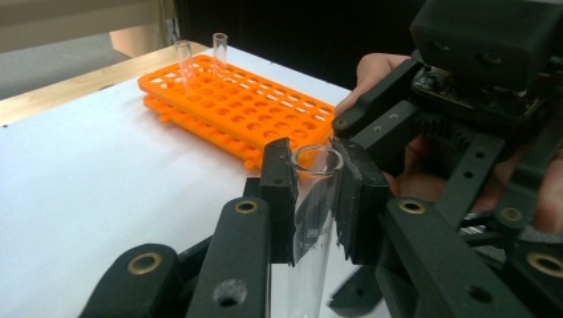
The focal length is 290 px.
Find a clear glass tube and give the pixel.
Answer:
[312, 219]

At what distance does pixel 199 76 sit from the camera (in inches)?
15.37

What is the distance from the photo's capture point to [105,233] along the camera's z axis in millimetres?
253

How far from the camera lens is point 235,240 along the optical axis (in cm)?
6.2

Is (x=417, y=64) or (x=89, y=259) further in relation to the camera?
(x=89, y=259)

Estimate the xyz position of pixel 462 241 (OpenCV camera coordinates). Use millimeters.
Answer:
(39, 18, 61)

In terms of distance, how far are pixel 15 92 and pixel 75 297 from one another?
185.6 centimetres

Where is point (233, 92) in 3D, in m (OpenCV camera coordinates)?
(-0.063, -0.087, 0.375)

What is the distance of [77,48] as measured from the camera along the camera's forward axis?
1.976m

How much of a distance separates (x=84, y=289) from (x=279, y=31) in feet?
3.833

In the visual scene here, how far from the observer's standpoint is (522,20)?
0.285ft

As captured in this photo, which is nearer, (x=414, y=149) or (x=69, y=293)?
(x=414, y=149)

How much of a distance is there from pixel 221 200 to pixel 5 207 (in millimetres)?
192

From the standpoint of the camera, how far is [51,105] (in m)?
0.415

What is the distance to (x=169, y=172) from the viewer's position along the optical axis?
31.7 centimetres

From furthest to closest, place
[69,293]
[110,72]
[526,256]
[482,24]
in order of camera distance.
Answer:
1. [110,72]
2. [69,293]
3. [482,24]
4. [526,256]

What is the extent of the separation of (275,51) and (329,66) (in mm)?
275

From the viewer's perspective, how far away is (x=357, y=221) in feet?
0.269
